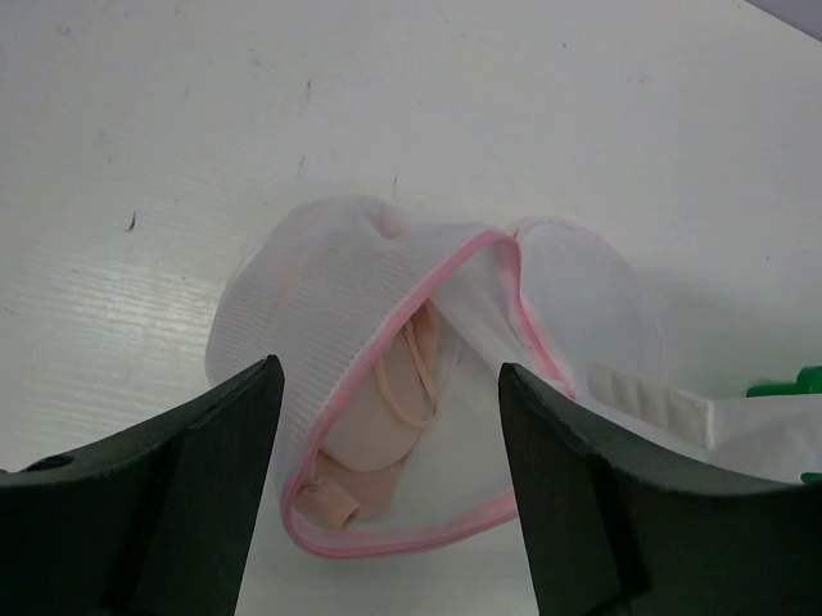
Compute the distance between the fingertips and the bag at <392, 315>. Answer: My estimate: 0.027 meters.
